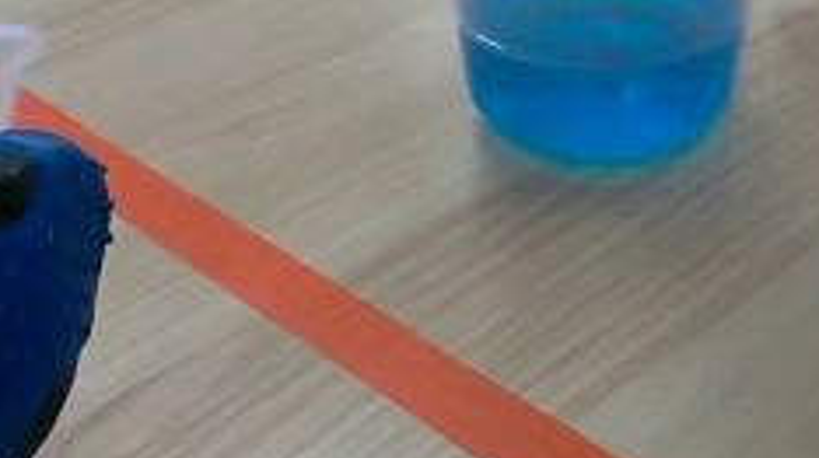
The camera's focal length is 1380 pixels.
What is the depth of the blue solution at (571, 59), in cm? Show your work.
Real size ~ 7.2 cm
Endpoints: (467, 59), (736, 59)
Apparent size = 736 - 467 = 269 px
Distance = focal length * real size / apparent size = 1380 * 7.2 / 269 = 36.9 cm
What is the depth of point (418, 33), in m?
0.454
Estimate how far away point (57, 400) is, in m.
0.119
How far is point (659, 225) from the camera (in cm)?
35.2
